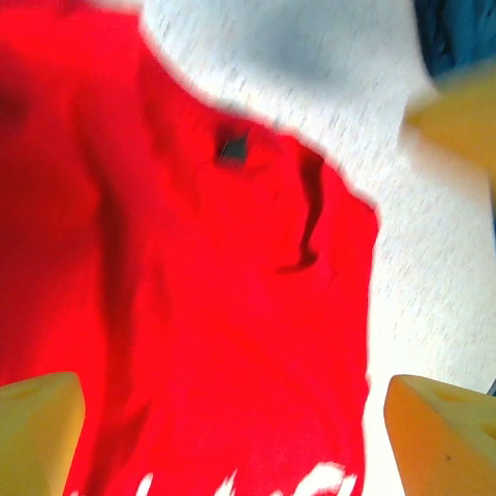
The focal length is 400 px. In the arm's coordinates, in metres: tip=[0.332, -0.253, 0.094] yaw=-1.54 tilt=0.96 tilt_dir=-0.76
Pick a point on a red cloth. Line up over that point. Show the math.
Red cloth: at (79, 233)
Going straight down, the gripper lands at: (96, 363)
Error right in the image ≈ -0.008 m
Error up in the image ≈ 0.046 m
Image right, in the arm's axes = (cos(yaw), sin(yaw)) = (cos(-1.54), sin(-1.54)) = (0.031, -1.000)
Image up, in the arm's axes = (-sin(yaw), cos(yaw)) = (1.000, 0.031)
Move = error right · image right + error up · image up = -0.008 · (0.031, -1.000) + 0.046 · (1.000, 0.031) = (0.046, 0.009) m
Goal = tip + move = (0.332, -0.253) + (0.046, 0.009) = (0.378, -0.244) m
Length of the move = √(0.046² + 0.009²) = 0.047 m
Lined up already (within 0.02 m)? 0.047 ≥ 0.02, so no
